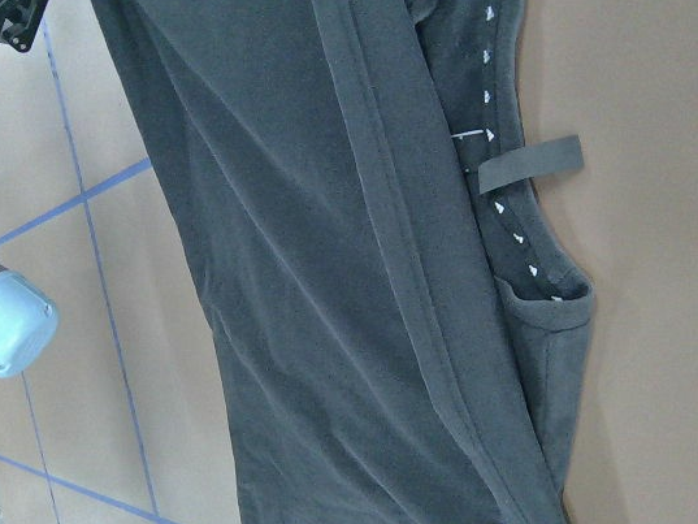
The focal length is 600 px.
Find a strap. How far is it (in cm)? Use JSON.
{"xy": [559, 155], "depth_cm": 29.1}
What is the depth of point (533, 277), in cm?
31.1
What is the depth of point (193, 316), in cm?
55.7
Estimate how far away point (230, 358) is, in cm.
50.9
